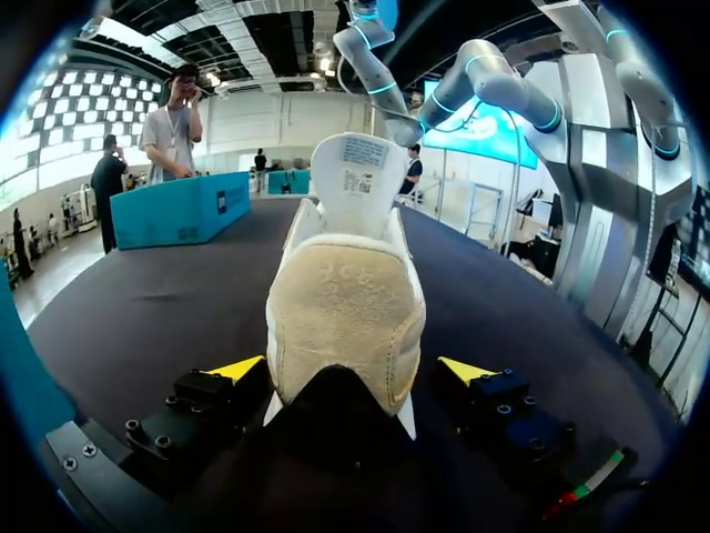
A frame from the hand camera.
Looking at this photo, what's the depth of the point at [235, 119]? Report lengths in mm. Answer in a sentence.
The point at [235, 119] has a depth from the camera of 5043 mm.
depth of the point at [427, 393]
Report lengths in mm. Answer in a sentence.
Relative to the camera, the point at [427, 393] sits at a depth of 149 mm.
Determine the distance from the point at [438, 340] to the point at [427, 393]. Report lengths in mm. Answer in a sentence.
The distance from the point at [438, 340] to the point at [427, 393] is 68 mm.
Check whether the point at [541, 325] lies at a greater depth than the point at [225, 119]. Write 1 for yes and 0 for no.
0
